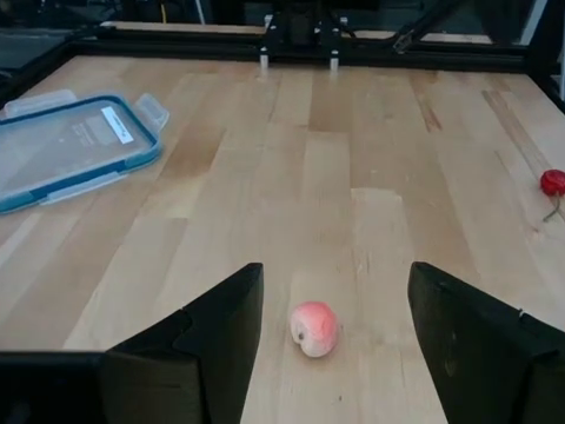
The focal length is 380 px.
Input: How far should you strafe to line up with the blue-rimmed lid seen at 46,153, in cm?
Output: left 26.8
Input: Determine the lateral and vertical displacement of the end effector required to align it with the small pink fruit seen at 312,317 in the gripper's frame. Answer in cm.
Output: left 0.1 / down 8.0
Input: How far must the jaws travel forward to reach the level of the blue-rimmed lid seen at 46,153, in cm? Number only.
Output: 29.0
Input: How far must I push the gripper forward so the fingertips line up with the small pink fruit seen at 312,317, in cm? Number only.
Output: 9.9
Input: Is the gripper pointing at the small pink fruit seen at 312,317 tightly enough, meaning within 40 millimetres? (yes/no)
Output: No.
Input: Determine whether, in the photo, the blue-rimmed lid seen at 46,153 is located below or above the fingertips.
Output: Above.
